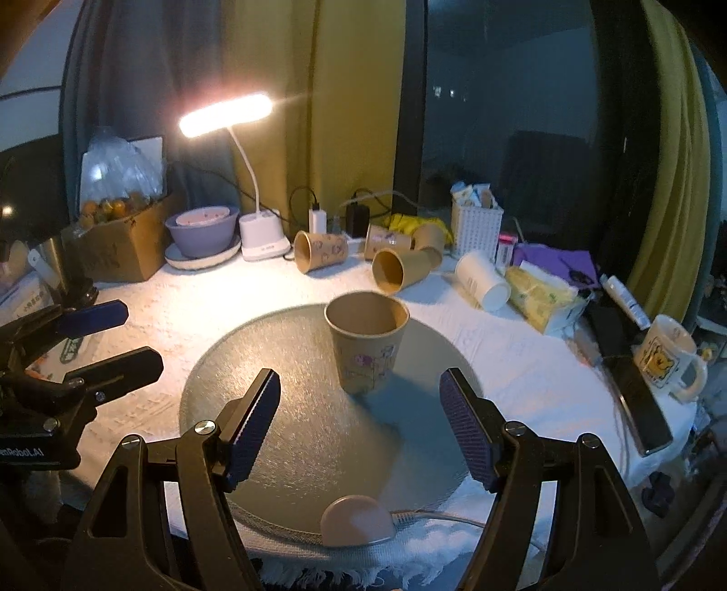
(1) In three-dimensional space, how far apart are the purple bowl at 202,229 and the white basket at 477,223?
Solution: 538 millimeters.
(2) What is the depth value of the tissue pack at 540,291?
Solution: 347 millimeters.
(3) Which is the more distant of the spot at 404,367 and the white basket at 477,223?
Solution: The white basket at 477,223.
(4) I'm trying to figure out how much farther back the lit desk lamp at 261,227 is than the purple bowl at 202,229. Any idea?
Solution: 88 millimeters.
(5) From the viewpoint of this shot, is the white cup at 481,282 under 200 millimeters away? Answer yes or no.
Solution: No.
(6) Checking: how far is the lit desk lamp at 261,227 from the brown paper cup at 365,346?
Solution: 430 millimeters.
